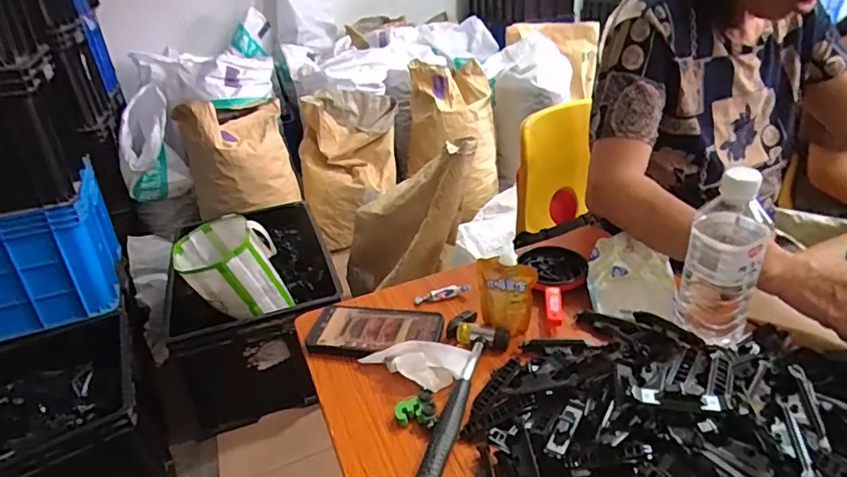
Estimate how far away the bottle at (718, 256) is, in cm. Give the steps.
Edge pixels: (749, 167), (700, 337)
True size across the view ≈ 18.3 cm
Apparent size = √((749 - 700)² + (337 - 167)²) = 177 px
Focal length ≈ 520 px
Distance from the camera = focal length × true size / apparent size = 520 × 18.3 / 177 = 53.8 cm
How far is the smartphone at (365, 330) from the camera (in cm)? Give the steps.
Edge pixels: (310, 329), (441, 337)
True size across the view ≈ 16.1 cm
Apparent size = √((441 - 310)² + (337 - 329)²) = 131 px
Distance from the camera = focal length × true size / apparent size = 520 × 16.1 / 131 = 63.9 cm
